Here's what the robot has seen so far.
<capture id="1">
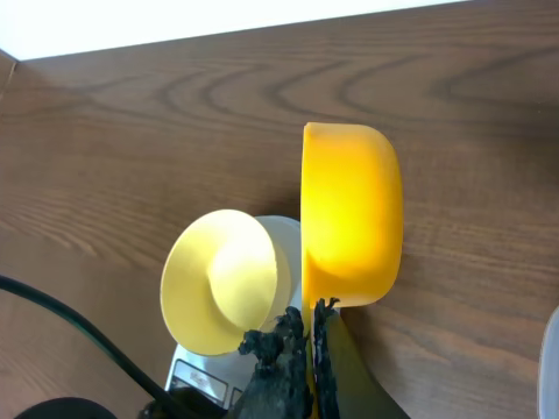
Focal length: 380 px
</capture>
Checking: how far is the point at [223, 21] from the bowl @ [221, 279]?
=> ~36.7 centimeters
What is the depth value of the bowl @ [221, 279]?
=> ~35.5 centimeters
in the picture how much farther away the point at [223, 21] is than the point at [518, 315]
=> ~25.1 centimeters
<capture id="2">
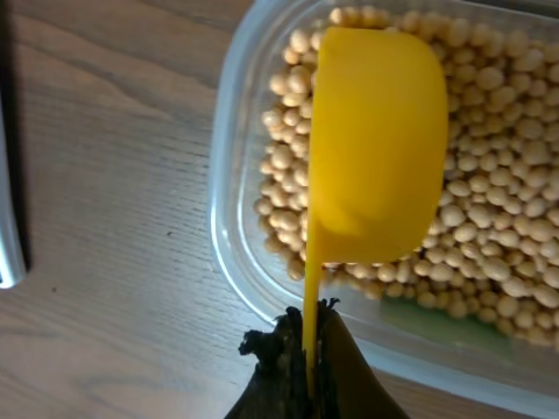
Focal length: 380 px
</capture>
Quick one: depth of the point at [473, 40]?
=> ~10.8 centimeters
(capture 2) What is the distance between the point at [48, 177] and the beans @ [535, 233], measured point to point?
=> ~24.6 centimeters
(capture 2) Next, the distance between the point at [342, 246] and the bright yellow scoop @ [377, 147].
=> ~2.7 centimeters
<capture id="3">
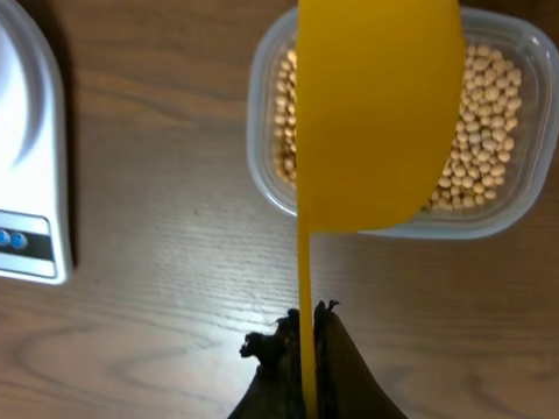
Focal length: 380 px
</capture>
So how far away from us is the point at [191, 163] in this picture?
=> ~28.6 centimeters
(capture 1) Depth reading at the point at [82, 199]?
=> ~57.7 centimeters
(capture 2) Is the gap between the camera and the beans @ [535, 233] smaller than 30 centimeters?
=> yes
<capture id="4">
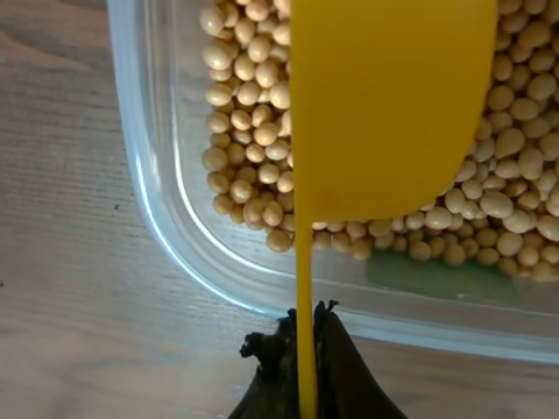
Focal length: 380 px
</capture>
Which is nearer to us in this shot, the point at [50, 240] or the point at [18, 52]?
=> the point at [18, 52]
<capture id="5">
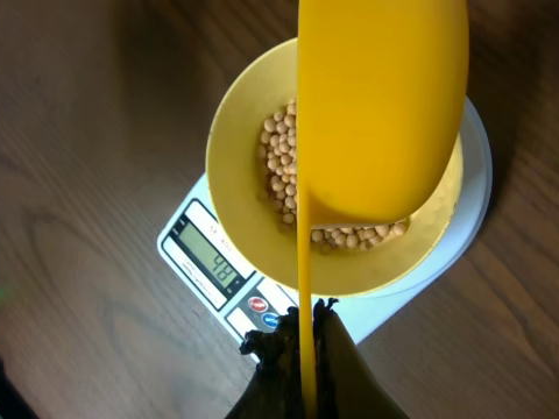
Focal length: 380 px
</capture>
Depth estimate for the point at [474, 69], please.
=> ~21.3 centimeters
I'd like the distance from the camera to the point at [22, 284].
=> ~37.1 centimeters
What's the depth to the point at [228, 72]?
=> ~26.8 centimeters
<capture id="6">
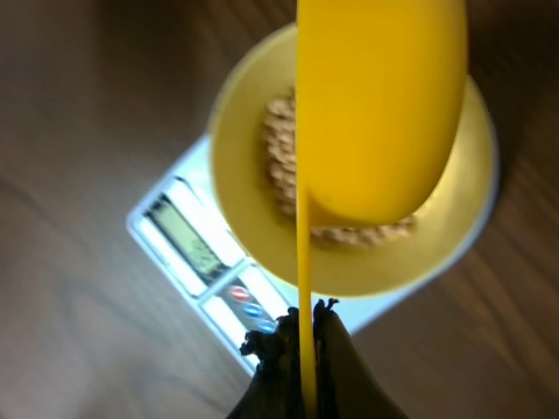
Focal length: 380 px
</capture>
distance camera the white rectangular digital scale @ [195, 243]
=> ~25.3 centimeters
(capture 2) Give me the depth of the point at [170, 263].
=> ~22.7 centimeters
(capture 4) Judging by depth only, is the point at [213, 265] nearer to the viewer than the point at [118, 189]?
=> yes
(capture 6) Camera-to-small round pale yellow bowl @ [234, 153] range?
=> ~18.2 centimeters
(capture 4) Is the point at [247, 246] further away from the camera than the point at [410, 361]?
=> no
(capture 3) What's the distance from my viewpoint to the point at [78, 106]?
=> ~28.5 centimeters
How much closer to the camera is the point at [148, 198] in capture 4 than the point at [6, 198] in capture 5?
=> 27.0 centimeters
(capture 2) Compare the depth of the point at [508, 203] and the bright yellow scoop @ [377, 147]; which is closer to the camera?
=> the bright yellow scoop @ [377, 147]
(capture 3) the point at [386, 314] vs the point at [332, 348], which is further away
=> the point at [386, 314]
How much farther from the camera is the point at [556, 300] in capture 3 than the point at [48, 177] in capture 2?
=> 5.3 centimeters
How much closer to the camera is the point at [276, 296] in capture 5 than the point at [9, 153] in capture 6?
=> 4.3 centimeters
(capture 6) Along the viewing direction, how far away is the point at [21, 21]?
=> ~27.7 centimeters
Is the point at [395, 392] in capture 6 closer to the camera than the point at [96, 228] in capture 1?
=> yes
